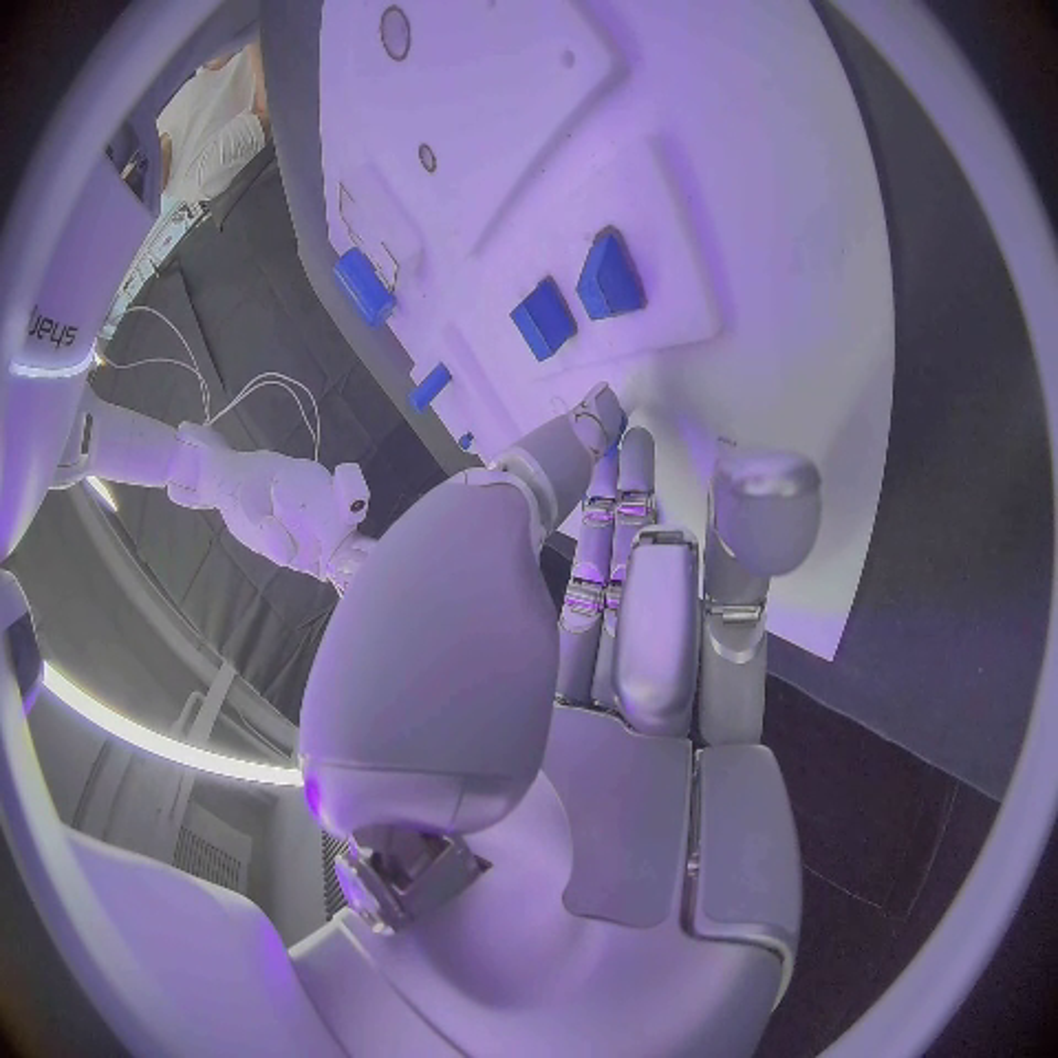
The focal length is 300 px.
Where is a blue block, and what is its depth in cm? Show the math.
Pixel: (545, 320)
Edges: (529, 294), (561, 344)
Size in pixels = sqrt((561 - 529)**2 + (344 - 294)**2) = 59 px
Physical size ~ 2.0 cm
Distance = focal length * physical size / size in pixels = 300 * 2.0 / 59 = 10.2 cm
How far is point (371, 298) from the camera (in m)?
0.219
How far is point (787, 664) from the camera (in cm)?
16.7
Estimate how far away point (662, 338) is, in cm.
8.8
